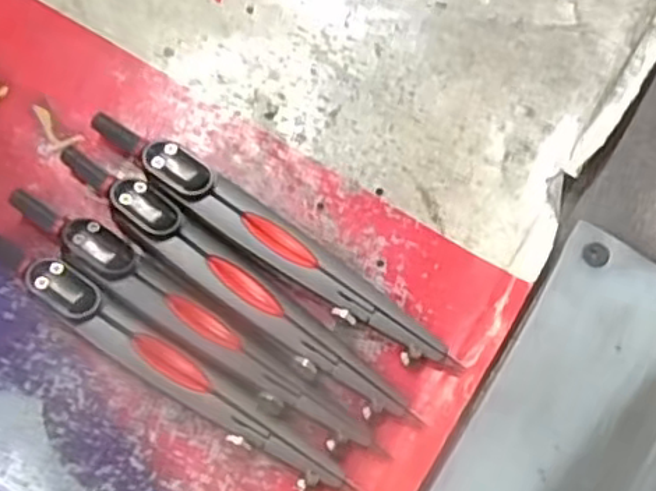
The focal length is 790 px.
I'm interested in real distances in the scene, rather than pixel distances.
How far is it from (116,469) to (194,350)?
4.0cm

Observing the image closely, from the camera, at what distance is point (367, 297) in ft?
0.759

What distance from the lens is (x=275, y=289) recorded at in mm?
234

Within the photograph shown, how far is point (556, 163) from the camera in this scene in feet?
0.802

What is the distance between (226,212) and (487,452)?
102mm

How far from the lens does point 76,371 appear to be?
233 mm

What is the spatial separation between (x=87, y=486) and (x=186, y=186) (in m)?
0.090

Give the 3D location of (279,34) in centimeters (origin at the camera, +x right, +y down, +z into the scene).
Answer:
(-1.6, -7.0, 26.1)

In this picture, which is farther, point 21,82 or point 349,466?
point 21,82

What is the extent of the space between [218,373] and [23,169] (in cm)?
9.2

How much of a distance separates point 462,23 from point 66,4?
13.2 centimetres

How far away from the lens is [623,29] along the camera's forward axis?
0.261 metres

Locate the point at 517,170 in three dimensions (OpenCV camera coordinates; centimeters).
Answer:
(5.9, -2.3, 24.8)

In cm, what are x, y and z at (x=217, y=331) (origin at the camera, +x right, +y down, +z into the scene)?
(-3.2, 2.5, 23.0)

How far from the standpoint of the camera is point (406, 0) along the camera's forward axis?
0.868ft

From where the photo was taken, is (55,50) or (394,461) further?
(55,50)

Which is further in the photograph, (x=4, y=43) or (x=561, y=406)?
(x=4, y=43)

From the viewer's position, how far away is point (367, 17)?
10.40 inches

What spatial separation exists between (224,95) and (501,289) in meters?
0.107

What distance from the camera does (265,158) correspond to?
25.0cm

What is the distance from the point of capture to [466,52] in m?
0.260
